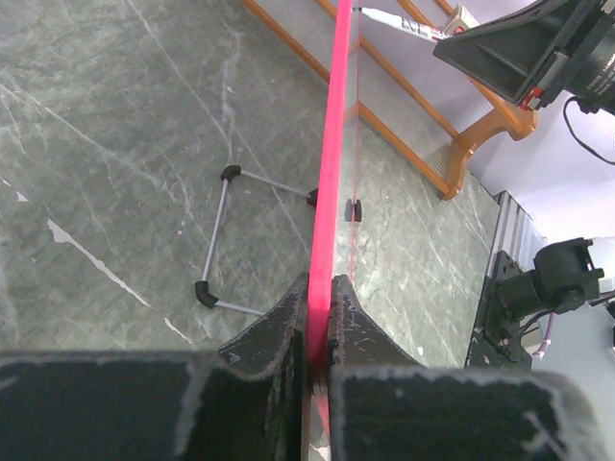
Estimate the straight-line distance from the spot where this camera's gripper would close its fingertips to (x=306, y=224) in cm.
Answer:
32.3

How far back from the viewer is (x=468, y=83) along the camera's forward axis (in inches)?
27.32

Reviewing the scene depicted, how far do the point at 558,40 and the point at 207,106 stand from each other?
1.119 ft

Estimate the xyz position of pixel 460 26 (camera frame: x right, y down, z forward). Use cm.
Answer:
(20.6, -27.4, 53.8)

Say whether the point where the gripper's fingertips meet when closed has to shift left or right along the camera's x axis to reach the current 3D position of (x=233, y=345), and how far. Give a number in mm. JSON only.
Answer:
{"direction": "left", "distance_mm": 21}

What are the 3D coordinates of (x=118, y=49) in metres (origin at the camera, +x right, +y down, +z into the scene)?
(-0.188, -0.182, 0.430)

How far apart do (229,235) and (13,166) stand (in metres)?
0.174

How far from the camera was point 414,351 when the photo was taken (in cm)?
48.3

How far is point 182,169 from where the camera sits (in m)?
0.411

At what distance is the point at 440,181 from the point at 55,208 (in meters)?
0.532

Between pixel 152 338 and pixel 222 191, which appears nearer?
pixel 152 338

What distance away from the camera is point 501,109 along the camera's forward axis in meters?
0.578

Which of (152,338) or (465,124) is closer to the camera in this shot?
(152,338)

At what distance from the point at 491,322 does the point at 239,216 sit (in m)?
0.398

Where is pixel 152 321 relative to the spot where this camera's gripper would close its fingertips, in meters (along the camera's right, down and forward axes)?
(-0.128, 0.053, 0.186)

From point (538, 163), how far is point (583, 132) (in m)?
0.095

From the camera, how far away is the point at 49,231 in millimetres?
323

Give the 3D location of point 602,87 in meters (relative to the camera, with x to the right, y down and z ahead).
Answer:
(0.226, -0.110, 0.297)

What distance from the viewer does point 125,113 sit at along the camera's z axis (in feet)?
1.320

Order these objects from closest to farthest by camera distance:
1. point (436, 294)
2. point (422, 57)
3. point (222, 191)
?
point (222, 191) → point (436, 294) → point (422, 57)

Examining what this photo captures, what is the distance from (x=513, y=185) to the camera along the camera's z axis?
2.668 feet

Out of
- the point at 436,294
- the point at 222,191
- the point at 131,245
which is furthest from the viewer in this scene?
the point at 436,294

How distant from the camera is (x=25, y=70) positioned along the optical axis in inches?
14.43

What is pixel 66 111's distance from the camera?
1.218 feet

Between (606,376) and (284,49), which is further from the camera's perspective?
(606,376)

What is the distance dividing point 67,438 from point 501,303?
666 mm

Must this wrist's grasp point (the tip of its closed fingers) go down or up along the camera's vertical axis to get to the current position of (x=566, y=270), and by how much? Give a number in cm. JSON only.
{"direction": "down", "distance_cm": 3.5}
